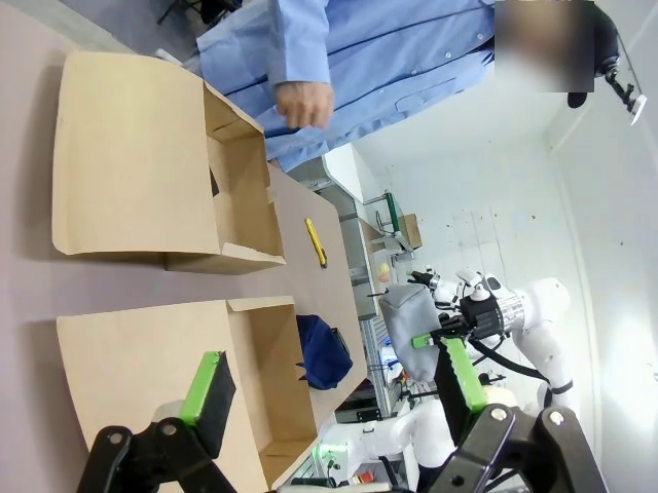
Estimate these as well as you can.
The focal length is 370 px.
Input: Depth reading at pixel (368, 392)?
Output: ~2411 millimetres
Input: which one closer to camera, pixel (222, 196) or the yellow utility knife? Write absent for anything that's not in the picture.
Output: pixel (222, 196)
